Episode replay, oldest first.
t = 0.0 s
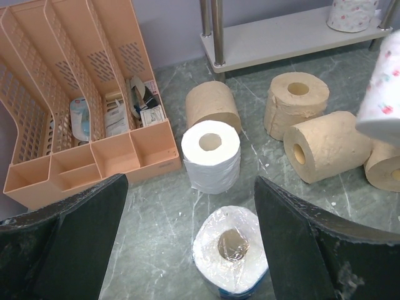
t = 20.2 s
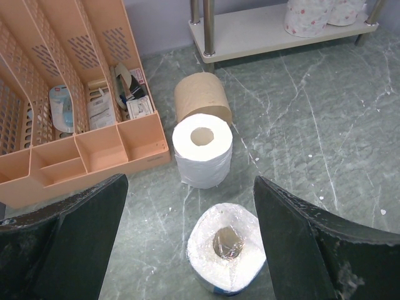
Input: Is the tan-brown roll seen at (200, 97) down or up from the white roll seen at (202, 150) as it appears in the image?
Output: up
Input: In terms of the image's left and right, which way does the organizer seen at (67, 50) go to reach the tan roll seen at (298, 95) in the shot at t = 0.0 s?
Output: right
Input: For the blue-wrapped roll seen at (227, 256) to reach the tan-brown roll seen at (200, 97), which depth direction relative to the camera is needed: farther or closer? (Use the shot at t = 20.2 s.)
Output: farther
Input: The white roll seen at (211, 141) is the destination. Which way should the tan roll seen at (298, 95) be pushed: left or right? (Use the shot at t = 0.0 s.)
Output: left
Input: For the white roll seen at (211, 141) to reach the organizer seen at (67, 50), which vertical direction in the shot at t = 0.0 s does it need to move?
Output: up
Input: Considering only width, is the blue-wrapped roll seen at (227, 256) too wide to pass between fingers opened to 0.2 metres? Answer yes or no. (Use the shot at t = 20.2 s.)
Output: no
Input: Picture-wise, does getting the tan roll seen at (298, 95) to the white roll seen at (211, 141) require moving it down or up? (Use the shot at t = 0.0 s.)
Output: down
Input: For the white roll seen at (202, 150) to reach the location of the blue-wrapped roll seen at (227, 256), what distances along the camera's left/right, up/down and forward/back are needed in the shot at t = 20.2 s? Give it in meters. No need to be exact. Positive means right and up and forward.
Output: (0.03, -0.14, -0.10)
